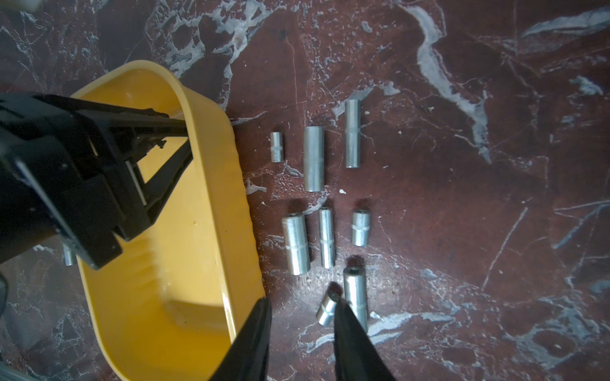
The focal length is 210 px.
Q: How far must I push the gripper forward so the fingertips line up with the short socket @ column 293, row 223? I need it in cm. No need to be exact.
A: Along the gripper's pointing direction, the short socket @ column 293, row 223 lies ahead of the fingertips by 8 cm.
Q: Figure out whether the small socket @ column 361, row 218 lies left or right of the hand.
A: To grasp the small socket @ column 361, row 218, the jaws have to slide right.
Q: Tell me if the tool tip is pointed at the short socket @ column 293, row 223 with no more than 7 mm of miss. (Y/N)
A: N
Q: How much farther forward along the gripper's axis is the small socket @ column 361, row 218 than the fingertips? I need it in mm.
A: The approach-axis offset between the TCP and the small socket @ column 361, row 218 is 75 mm.
